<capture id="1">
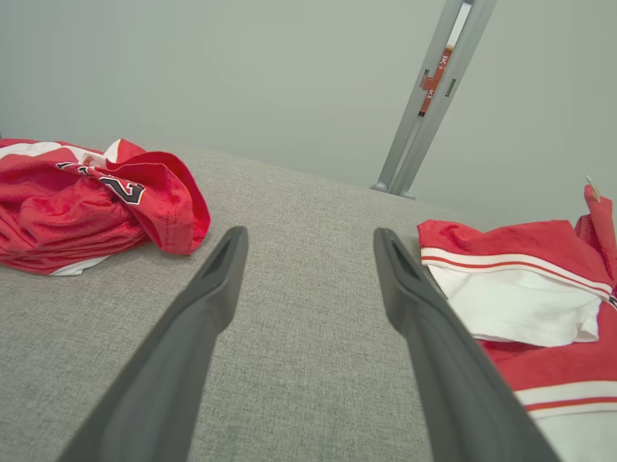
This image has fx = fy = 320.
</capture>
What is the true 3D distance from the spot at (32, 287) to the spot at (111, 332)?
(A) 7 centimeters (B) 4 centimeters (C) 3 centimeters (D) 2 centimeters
A
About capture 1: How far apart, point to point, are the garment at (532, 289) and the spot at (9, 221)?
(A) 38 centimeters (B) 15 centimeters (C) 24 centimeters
A
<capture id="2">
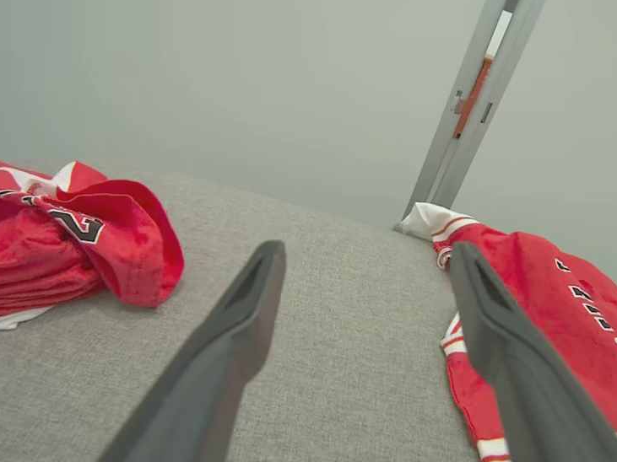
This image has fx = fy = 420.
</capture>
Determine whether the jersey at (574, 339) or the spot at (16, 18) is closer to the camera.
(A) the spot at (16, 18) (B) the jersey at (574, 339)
B
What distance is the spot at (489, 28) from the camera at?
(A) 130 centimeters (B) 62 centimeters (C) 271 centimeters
B
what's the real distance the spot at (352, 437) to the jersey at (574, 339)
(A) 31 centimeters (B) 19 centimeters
B
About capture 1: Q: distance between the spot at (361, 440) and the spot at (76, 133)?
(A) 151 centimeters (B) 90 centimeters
B
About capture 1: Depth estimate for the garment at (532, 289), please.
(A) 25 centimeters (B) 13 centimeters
A
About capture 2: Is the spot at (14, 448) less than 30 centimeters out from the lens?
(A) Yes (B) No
A
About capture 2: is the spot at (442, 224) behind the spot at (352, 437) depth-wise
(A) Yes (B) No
A
